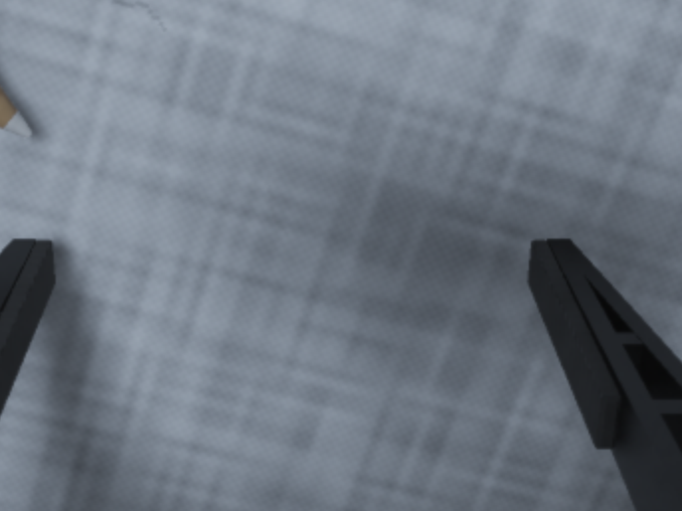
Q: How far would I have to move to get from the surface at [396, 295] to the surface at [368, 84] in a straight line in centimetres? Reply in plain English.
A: Taking depth into account, the surface at [396, 295] and the surface at [368, 84] are 3.1 centimetres apart.
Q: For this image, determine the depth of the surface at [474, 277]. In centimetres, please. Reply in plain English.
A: The surface at [474, 277] appears at a camera distance of 15.6 centimetres.
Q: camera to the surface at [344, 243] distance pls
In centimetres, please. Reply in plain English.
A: Along the camera's viewing axis, the surface at [344, 243] is 15.2 centimetres out.
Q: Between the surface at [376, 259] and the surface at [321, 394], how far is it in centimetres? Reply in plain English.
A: The surface at [321, 394] and the surface at [376, 259] sit about 2.2 centimetres from each other.
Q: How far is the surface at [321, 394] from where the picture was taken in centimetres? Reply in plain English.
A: The image puts the surface at [321, 394] at a depth of 16.1 centimetres.
